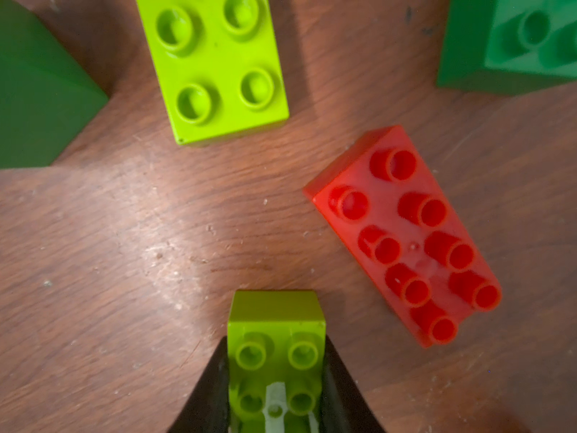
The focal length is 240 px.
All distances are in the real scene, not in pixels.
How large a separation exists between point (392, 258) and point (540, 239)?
0.258 feet

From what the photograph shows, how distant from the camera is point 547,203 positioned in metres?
0.101

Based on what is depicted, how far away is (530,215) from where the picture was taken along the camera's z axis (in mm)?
102

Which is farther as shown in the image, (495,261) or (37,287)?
(495,261)

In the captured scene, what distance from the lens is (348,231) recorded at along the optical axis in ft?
0.244

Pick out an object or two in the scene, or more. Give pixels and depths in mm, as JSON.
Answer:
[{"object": "small lime brick", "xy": [275, 314], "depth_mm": 80}, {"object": "red oblong brick", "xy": [406, 236], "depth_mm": 77}, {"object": "lime oblong brick", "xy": [215, 68], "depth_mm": 60}, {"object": "worktop", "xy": [110, 262], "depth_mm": 85}]

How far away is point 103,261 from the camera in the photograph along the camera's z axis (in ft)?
0.277

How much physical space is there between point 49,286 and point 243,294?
2.77 inches

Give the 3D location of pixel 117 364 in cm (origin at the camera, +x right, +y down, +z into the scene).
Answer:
(-6.9, 5.5, 9.4)

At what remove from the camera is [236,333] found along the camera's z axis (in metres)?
0.077

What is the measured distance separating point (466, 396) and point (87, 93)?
0.187 meters

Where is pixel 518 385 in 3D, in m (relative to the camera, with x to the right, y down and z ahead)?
(0.108, 0.074, 0.123)

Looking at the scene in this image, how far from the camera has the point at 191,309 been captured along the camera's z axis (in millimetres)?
93

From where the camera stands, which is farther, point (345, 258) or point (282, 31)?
point (345, 258)

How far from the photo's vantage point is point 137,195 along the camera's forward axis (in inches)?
3.17

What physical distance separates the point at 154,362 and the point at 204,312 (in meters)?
0.029

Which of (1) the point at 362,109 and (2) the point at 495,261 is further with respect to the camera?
(2) the point at 495,261

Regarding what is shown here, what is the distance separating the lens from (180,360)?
0.097m
